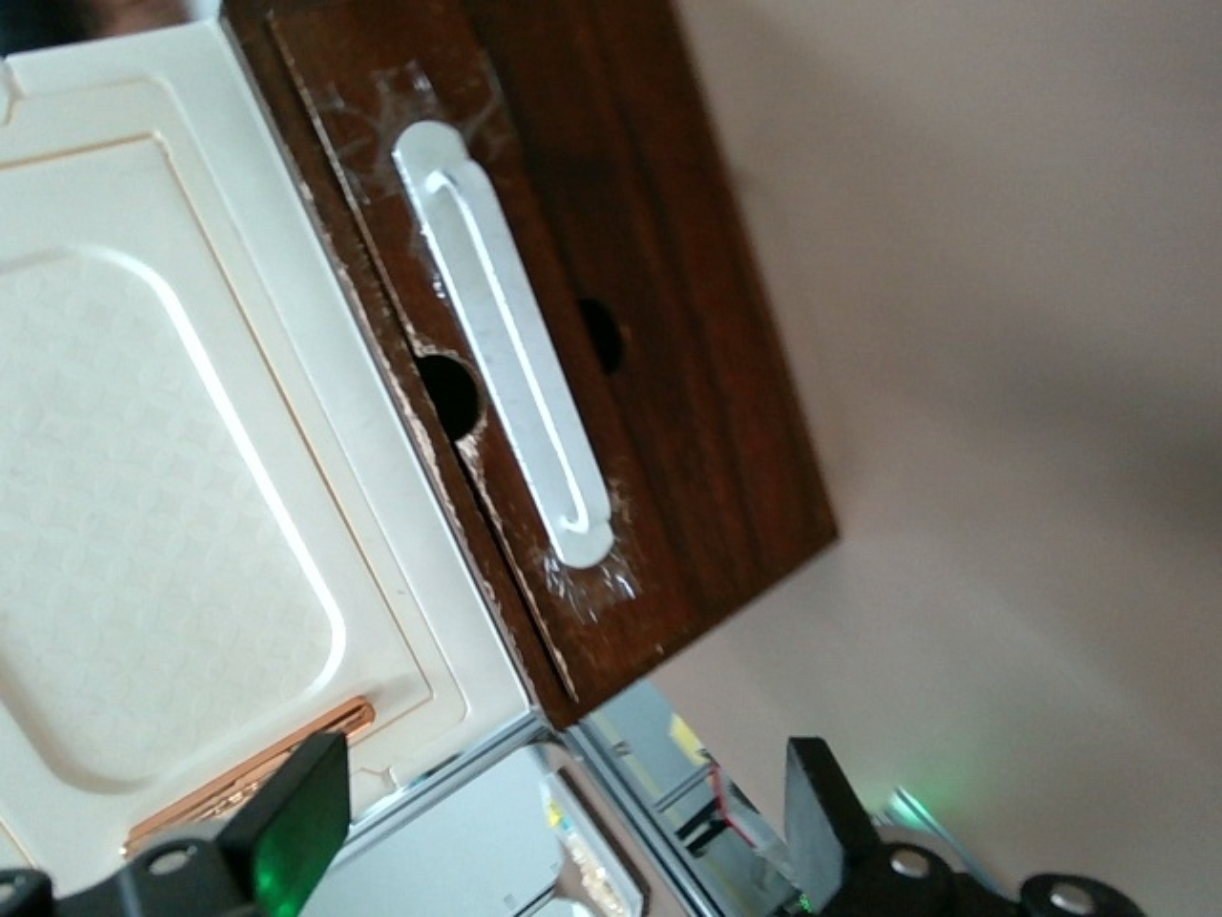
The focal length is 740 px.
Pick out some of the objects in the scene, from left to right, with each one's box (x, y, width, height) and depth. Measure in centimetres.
white cabinet door: [0, 23, 525, 867], 30.9 cm
dark brown wooden cabinet: [225, 0, 609, 726], 35.9 cm

